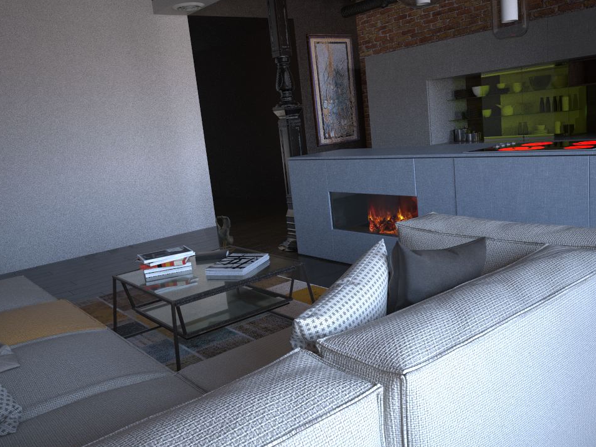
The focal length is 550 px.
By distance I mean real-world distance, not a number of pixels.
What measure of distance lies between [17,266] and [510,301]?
204 inches

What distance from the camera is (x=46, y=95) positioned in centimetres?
542

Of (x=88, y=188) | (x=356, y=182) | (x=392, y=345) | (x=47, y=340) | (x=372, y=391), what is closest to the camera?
(x=372, y=391)

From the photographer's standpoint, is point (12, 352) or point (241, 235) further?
point (241, 235)

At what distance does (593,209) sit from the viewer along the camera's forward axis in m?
2.70

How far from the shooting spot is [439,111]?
6318 millimetres

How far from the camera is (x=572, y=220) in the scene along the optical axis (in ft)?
9.17

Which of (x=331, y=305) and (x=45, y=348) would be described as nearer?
(x=331, y=305)

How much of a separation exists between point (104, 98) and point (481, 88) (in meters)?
4.01

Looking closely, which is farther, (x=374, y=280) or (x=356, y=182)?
(x=356, y=182)

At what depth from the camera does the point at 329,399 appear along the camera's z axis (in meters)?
0.97

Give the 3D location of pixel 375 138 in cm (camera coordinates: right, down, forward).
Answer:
(98, -107, 694)

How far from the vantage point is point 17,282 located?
131 inches

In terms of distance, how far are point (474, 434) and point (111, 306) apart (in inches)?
125

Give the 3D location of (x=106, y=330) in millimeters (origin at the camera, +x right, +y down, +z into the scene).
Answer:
(-796, 447, 2306)

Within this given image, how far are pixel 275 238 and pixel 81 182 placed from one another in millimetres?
2069

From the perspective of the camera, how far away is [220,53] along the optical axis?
8.66 m

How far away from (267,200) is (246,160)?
31.5 inches

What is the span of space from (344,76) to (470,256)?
6.35 m

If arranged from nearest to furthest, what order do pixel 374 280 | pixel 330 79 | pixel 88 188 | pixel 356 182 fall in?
pixel 374 280 < pixel 356 182 < pixel 88 188 < pixel 330 79

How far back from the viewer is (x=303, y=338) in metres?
1.31

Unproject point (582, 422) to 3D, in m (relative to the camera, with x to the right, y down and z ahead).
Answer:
(0.73, 0.51, 1.40)

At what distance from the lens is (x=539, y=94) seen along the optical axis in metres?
5.50
